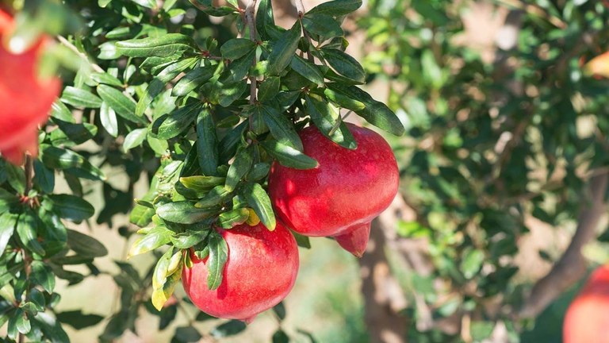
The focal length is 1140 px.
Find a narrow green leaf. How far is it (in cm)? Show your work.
Location: (156, 46)
Edges: (116, 48), (193, 43)
Size in pixels = sqrt((193 - 116)^2 + (48 - 43)^2) = 77 px
Physical size ≈ 5.2 cm
Distance = focal length * physical size / size in pixels = 1140 * 5.2 / 77 = 77.0 cm
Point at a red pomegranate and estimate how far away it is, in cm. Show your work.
Location: (337, 187)
Edges: (278, 216), (394, 160)
Size in pixels = sqrt((394 - 278)^2 + (216 - 160)^2) = 129 px
Physical size ≈ 8.6 cm
Distance = focal length * physical size / size in pixels = 1140 * 8.6 / 129 = 76.0 cm
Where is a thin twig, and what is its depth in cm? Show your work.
Location: (78, 53)
Edges: (57, 36), (103, 71)
Size in pixels = sqrt((103 - 57)^2 + (71 - 36)^2) = 58 px
Physical size ≈ 4.5 cm
Distance = focal length * physical size / size in pixels = 1140 * 4.5 / 58 = 88.4 cm
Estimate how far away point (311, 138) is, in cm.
77.5
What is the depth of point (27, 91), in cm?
53.7
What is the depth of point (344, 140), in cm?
74.3
